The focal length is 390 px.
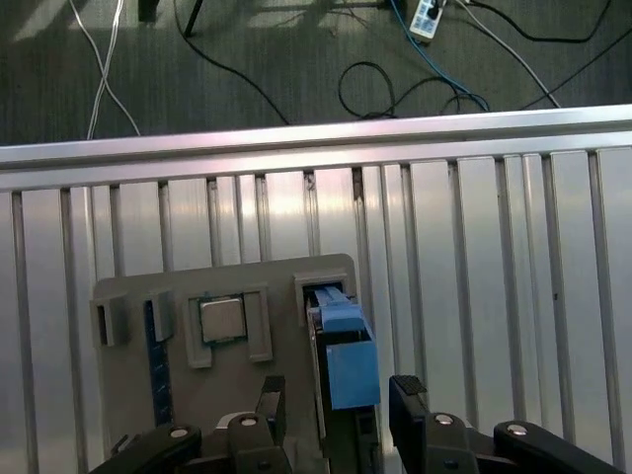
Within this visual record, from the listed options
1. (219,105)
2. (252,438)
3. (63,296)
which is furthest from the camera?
(219,105)

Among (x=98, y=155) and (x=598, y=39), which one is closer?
(x=98, y=155)

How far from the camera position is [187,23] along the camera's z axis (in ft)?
3.851

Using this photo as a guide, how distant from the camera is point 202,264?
1.046 feet

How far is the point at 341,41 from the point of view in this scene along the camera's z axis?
3.868 feet

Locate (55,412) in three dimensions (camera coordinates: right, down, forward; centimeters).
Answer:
(-20.9, 13.9, 31.4)

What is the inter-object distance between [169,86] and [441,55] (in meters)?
0.831

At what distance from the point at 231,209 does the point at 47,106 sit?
1.186 metres

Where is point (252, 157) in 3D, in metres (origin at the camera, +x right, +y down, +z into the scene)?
(-0.050, -0.069, 0.323)

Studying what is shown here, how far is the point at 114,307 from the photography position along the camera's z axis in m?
0.292

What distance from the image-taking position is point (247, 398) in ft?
1.011

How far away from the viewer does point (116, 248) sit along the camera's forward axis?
0.322 m

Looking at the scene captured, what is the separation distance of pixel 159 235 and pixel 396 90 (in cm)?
104.4

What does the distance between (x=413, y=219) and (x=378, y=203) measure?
32 mm

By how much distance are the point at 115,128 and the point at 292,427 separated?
114.7 centimetres

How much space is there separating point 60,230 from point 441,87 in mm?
1149

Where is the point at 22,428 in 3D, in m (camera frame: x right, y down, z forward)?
(-0.236, 0.151, 0.314)

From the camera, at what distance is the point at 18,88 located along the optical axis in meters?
1.170

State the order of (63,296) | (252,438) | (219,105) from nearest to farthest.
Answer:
(252,438), (63,296), (219,105)

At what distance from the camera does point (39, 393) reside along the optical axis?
31.4 cm

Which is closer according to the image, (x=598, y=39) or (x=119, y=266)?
(x=119, y=266)

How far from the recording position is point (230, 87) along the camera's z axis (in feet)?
3.853

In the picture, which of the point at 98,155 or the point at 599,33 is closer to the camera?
the point at 98,155
